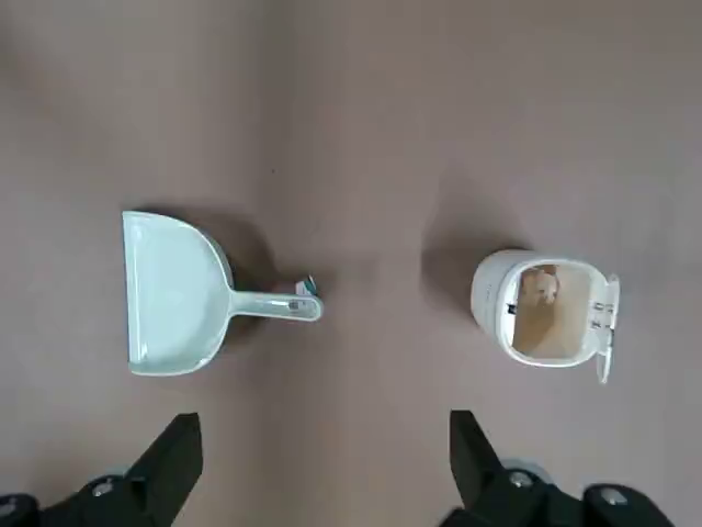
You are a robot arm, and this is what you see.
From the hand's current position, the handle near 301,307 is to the left.
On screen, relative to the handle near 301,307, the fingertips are lower.
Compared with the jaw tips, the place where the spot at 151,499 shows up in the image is lower.
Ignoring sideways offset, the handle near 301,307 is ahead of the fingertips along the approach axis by 16in.
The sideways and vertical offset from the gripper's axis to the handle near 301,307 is 2in left and 2in down.
